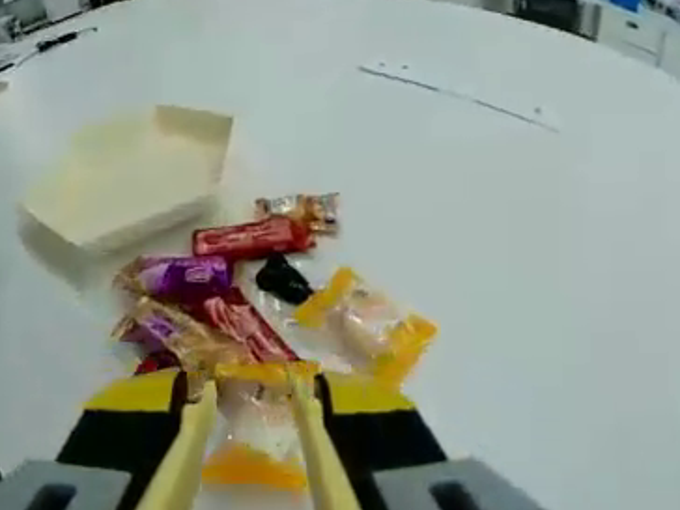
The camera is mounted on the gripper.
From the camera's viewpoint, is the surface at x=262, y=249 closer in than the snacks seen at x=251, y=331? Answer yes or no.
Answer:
no
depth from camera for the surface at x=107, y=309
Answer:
23.4 cm
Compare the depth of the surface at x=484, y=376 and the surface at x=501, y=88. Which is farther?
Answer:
the surface at x=501, y=88
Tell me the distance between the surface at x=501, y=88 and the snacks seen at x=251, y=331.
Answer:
46.7 cm
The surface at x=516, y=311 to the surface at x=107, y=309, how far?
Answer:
27.4 cm
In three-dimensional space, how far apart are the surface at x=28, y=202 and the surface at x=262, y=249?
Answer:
22.5 cm
